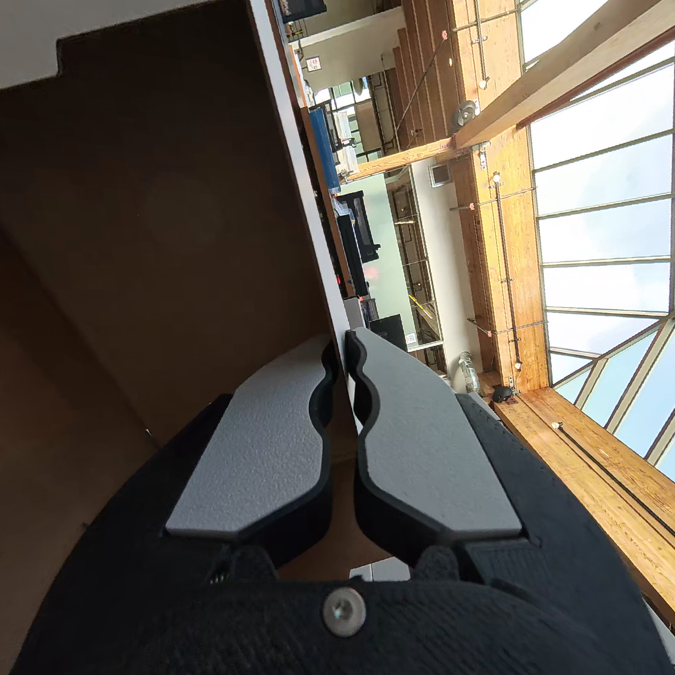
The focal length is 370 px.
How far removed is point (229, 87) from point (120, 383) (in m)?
0.119

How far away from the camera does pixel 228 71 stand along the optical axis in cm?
11.0

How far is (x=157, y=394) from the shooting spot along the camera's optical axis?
0.160 meters

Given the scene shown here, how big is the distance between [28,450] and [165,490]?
0.074 m

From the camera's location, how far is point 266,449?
0.257 ft

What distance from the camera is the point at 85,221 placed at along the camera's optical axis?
0.128m

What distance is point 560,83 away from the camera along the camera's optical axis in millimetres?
3490

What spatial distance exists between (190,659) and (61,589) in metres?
0.026

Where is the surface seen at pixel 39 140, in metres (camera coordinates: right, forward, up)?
(-0.090, 0.116, 0.059)

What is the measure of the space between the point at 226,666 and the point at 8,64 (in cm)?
10.2

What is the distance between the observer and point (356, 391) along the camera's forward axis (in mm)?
103

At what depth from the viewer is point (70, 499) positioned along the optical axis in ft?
0.394

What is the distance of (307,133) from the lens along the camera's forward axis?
5.111ft

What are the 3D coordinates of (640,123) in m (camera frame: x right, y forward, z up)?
(3.897, 4.782, 2.719)

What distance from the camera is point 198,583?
5.4 centimetres

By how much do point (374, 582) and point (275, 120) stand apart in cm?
12.1

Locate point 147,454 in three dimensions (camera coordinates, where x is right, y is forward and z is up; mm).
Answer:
(-85, 162, -53)

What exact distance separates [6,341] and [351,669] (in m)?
0.133
